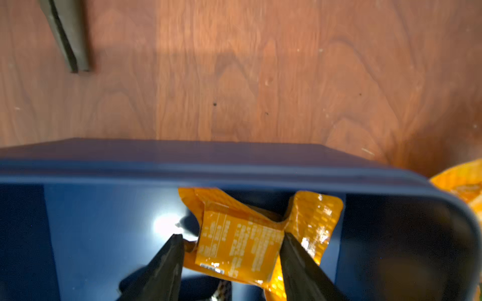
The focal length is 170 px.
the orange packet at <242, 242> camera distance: 3 in
